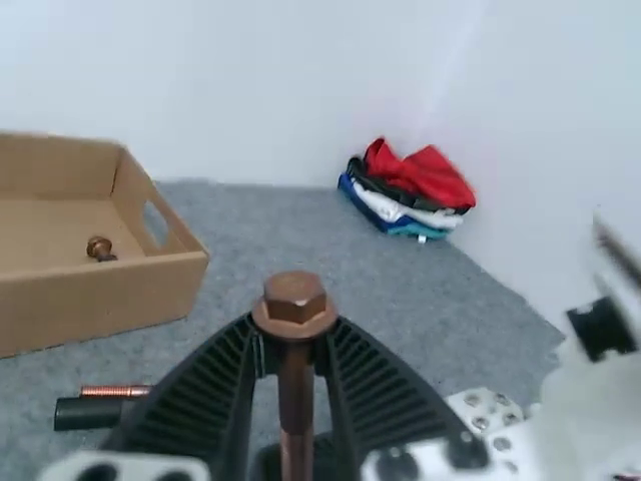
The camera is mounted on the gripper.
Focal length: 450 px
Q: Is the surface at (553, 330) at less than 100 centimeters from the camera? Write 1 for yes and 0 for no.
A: 1
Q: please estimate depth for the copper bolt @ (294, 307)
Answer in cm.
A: Somewhere near 10.5 centimeters.
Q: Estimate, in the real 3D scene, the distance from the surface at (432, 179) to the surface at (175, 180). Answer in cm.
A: ~41.3 centimeters
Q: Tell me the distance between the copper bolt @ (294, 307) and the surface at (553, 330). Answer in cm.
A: Close to 65.2 centimeters.
